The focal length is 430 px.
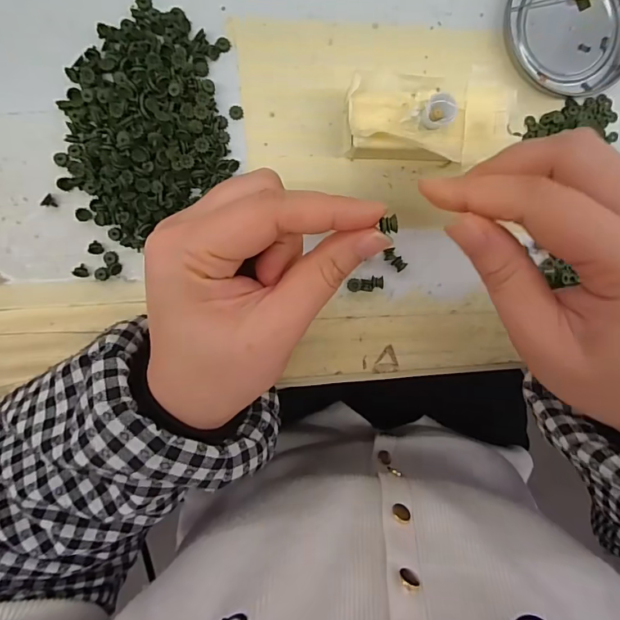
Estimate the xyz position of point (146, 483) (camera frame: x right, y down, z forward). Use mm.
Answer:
(-68, 74, 202)

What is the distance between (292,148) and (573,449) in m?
0.200

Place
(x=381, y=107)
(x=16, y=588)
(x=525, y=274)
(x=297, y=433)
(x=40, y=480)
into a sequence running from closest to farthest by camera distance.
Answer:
(x=525, y=274)
(x=381, y=107)
(x=40, y=480)
(x=16, y=588)
(x=297, y=433)

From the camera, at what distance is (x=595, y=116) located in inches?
8.82

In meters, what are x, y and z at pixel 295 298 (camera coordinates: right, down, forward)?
(-0.005, -0.005, 0.170)

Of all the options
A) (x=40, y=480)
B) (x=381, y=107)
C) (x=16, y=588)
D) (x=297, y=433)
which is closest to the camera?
(x=381, y=107)

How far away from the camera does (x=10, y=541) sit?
0.235m

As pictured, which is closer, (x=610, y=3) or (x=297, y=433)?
(x=610, y=3)

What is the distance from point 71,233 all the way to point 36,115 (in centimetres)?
6.0

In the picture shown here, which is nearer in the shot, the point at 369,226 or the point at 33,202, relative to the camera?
the point at 369,226

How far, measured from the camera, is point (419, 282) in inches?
9.66

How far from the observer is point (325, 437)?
37.3 centimetres

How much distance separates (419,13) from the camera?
219 millimetres

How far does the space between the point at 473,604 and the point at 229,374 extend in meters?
0.155

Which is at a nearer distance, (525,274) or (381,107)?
(525,274)

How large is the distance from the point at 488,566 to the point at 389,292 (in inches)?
5.77

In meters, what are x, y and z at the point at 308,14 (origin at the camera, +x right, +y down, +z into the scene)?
(0.000, -0.157, 0.219)

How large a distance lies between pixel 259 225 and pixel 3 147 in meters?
0.167

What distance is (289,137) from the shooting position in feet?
0.760

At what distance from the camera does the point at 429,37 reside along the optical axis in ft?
0.725

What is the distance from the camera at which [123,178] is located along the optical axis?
222 millimetres

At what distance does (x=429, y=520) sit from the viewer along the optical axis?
9.35 inches

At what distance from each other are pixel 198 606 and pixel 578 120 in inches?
12.47
